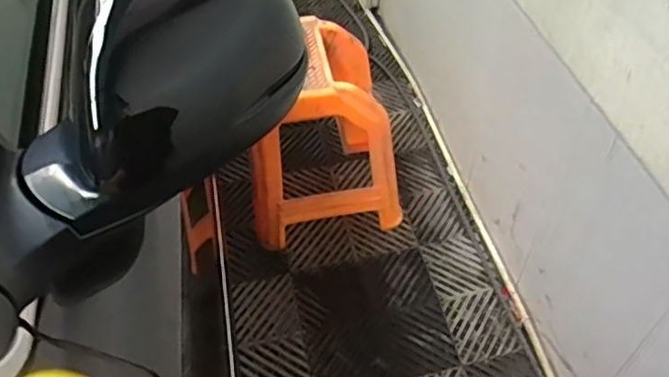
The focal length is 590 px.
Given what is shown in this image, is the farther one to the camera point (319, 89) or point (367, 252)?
point (367, 252)

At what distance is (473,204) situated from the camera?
1.848 metres

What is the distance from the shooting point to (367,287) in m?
1.722

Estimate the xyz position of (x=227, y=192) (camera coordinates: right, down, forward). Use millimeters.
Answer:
(-348, 13, 1978)

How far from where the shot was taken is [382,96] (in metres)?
2.273

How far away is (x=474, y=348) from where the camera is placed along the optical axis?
157.4 centimetres

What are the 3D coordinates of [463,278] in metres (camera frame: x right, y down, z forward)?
(0.387, 0.267, 1.725)

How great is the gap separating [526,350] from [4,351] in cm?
137.8

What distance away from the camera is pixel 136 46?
716mm

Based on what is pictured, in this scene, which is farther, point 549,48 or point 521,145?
point 521,145

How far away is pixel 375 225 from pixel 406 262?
164 mm

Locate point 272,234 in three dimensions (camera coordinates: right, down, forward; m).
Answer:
(-0.178, 0.135, 1.756)

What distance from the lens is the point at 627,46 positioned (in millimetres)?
1019

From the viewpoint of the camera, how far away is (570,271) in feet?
4.443

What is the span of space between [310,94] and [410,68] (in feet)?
3.168

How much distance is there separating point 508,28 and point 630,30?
47.6 centimetres

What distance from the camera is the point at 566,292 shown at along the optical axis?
138.1cm

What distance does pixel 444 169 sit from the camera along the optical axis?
2010 mm

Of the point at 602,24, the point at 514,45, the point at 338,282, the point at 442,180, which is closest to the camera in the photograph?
the point at 602,24

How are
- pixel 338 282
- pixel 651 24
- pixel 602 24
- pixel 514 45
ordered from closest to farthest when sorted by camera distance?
pixel 651 24, pixel 602 24, pixel 514 45, pixel 338 282

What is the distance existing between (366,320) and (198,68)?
43.47 inches

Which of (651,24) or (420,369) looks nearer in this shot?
(651,24)

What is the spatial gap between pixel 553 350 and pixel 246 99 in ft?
3.727
